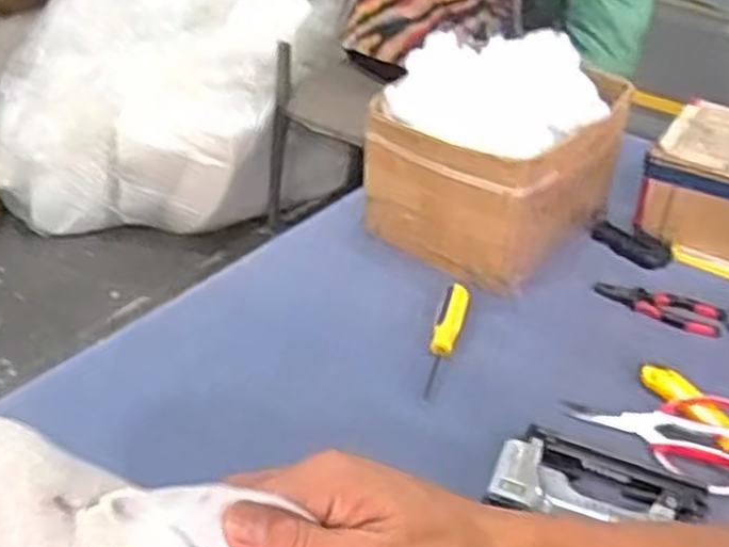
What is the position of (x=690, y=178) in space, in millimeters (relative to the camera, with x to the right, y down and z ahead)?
(433, -126, 1123)

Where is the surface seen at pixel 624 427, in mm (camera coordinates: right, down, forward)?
(277, 164, 902)

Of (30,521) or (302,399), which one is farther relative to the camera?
(302,399)

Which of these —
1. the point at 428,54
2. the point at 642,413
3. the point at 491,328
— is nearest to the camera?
the point at 642,413

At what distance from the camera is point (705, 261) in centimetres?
114.5

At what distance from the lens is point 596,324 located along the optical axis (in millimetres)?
1038

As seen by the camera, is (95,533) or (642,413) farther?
(642,413)

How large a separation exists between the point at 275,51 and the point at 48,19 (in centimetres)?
77.6

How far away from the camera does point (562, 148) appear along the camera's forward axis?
3.312 ft

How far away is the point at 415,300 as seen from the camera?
1083 mm

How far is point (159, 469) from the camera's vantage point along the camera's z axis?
2.966 feet

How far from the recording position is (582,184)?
3.760ft

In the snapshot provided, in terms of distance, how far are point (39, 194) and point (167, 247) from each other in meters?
0.387

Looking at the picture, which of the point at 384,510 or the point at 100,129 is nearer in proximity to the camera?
the point at 384,510

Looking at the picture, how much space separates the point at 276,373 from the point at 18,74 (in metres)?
1.945

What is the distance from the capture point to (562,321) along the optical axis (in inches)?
40.90

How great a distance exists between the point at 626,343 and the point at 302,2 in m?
1.876

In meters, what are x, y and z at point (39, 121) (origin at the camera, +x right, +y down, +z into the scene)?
(-0.902, -0.424, 2.321)

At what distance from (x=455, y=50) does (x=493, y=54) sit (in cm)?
6.7

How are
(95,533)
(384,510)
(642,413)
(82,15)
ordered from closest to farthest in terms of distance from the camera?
1. (95,533)
2. (384,510)
3. (642,413)
4. (82,15)

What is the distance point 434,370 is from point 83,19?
1955 mm

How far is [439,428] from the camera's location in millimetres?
877

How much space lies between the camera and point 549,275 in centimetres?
110.4
